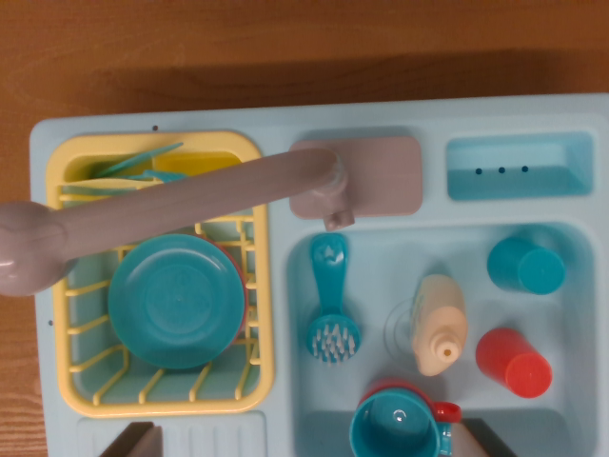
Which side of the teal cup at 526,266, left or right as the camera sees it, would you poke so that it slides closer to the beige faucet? Right
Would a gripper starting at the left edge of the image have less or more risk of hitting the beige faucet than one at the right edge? More
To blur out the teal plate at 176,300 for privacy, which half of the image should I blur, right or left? Left
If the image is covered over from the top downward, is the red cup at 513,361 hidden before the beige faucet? No
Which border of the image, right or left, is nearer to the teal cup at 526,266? Right
